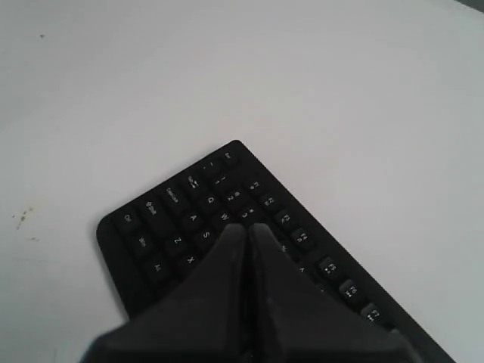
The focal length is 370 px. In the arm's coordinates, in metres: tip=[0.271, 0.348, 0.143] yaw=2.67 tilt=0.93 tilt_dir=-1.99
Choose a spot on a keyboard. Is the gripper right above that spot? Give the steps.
Keyboard: pixel (155, 238)
Spot straight below the gripper: (254, 341)
Error right in the image ~ -0.073 m
Error up in the image ~ 0.067 m
Image right, in the arm's axes = (cos(yaw), sin(yaw)) = (cos(2.67), sin(2.67)) = (-0.891, 0.454)
Image up, in the arm's axes = (-sin(yaw), cos(yaw)) = (-0.454, -0.891)
Move = error right * image right + error up * image up = -0.073 * (-0.891, 0.454) + 0.067 * (-0.454, -0.891) = (0.035, -0.093) m
Target = tip + move = (0.271, 0.348) + (0.035, -0.093) = (0.306, 0.255) m
Distance to move = sqrt(0.035**2 + (-0.093)**2) = 0.099 m
Lined up (within 0.02 m)? 0.099 >= 0.02, so no
